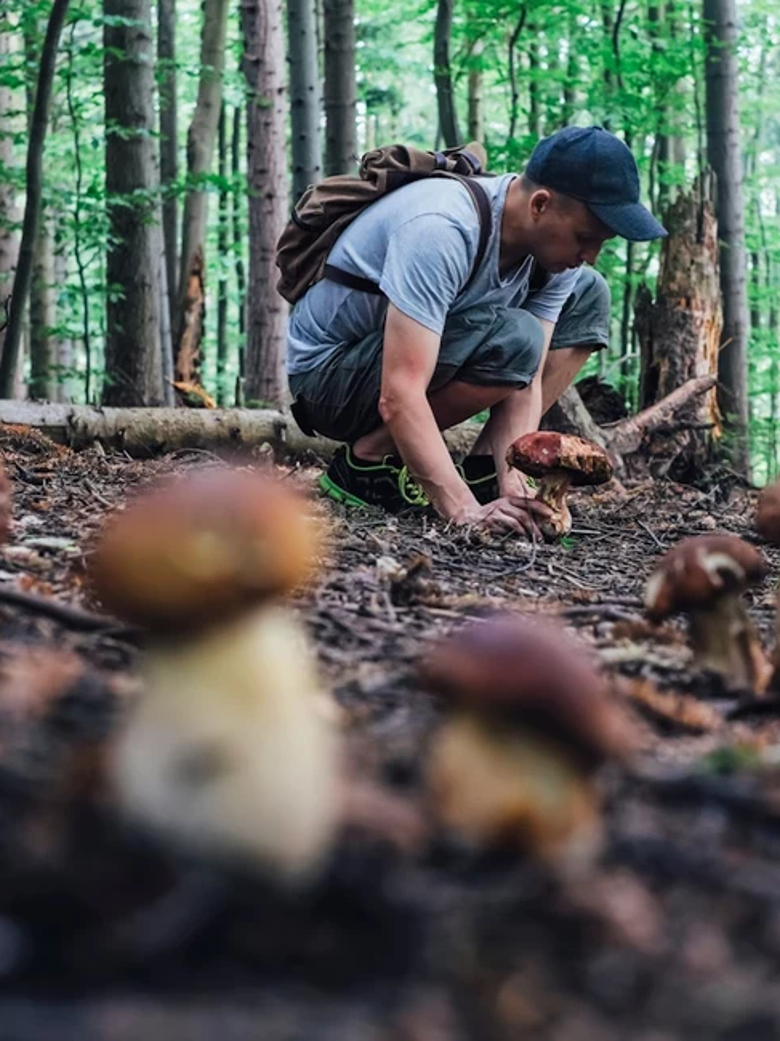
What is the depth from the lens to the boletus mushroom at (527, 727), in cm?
156.9
